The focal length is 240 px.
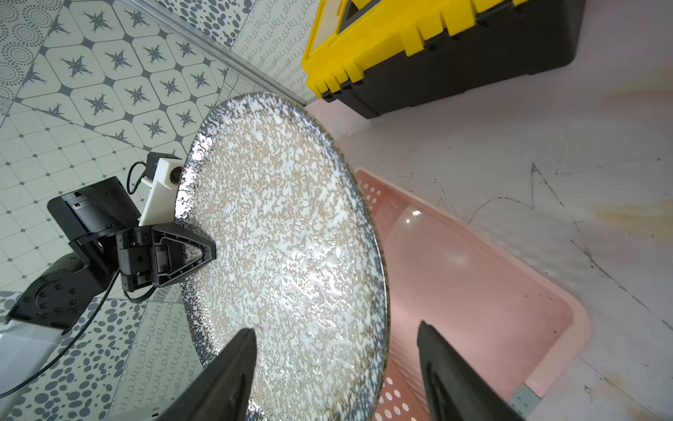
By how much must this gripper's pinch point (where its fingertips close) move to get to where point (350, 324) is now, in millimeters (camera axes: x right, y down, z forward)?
(10, 15, 45)

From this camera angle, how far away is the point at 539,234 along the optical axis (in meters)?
0.244

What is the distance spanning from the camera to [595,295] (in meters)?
0.204

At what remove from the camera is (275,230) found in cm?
18.2

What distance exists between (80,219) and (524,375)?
19.86 inches

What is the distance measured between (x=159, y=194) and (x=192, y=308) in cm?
12.9

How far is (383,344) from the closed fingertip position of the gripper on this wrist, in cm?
3.4

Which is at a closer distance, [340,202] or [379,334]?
[379,334]

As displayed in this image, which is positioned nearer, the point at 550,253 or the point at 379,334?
the point at 379,334

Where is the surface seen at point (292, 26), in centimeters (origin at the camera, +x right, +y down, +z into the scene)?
(-9.8, -40.0, 56.5)

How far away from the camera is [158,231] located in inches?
10.23

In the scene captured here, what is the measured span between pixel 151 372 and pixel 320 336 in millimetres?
765

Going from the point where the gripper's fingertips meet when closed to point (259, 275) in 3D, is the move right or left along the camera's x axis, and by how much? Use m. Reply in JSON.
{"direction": "left", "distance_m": 0.062}

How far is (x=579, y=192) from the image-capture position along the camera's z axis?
0.229 meters

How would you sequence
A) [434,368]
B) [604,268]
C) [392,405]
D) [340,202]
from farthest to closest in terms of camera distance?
[392,405] > [604,268] > [340,202] > [434,368]

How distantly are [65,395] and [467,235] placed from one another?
0.911 m

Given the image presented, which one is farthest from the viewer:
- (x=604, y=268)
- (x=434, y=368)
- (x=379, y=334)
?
(x=604, y=268)

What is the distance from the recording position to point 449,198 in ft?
1.084

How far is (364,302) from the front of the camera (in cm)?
13.2

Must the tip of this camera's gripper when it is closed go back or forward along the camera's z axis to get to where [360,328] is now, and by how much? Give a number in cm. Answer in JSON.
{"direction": "forward", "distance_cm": 4.0}

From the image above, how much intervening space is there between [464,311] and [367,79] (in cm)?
32.1

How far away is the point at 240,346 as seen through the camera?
82mm

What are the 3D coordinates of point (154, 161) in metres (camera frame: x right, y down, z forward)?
(-0.211, -0.048, 0.277)

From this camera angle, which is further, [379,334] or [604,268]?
[604,268]

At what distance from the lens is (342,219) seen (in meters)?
0.141

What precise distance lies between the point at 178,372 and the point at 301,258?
0.778m

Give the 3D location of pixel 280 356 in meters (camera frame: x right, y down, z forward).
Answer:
(-0.040, 0.109, 0.182)
